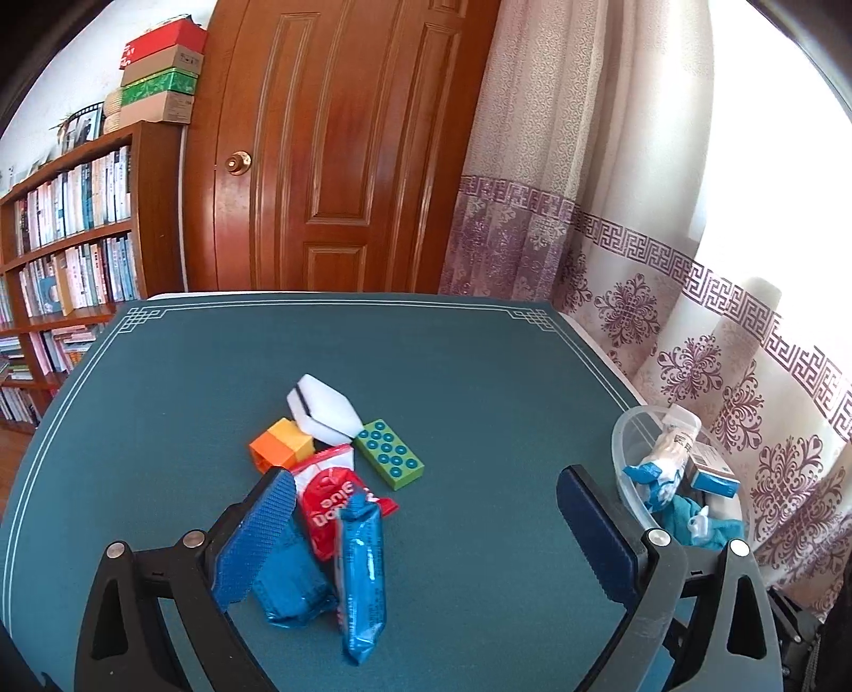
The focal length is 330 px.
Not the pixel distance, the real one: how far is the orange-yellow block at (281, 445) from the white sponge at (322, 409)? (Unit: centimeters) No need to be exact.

4cm

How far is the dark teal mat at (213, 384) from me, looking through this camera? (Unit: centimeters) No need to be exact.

29cm

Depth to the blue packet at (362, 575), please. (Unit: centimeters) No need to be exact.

14cm

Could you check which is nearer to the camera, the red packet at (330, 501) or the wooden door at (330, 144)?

the red packet

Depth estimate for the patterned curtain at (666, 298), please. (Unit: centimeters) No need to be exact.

44cm

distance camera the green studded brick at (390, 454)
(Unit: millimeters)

253mm

